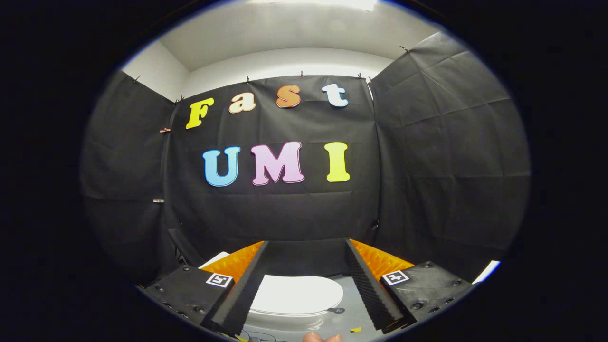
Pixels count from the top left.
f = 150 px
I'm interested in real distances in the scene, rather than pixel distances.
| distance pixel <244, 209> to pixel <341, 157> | 810 millimeters. |
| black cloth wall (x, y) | <285, 214> |
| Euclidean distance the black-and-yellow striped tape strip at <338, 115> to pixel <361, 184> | Not in frame. |
